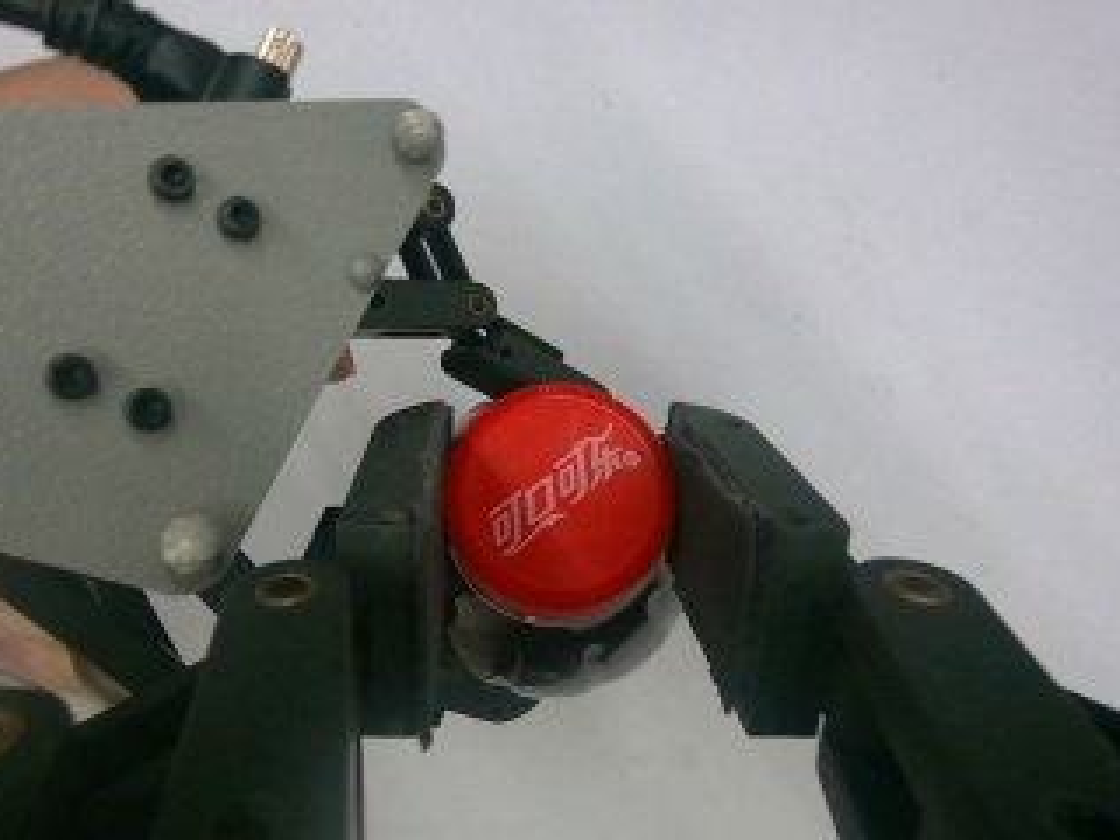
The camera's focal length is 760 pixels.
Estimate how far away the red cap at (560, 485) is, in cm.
10.7
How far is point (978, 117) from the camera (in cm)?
30.8
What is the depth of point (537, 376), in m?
0.164
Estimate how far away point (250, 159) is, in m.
0.065
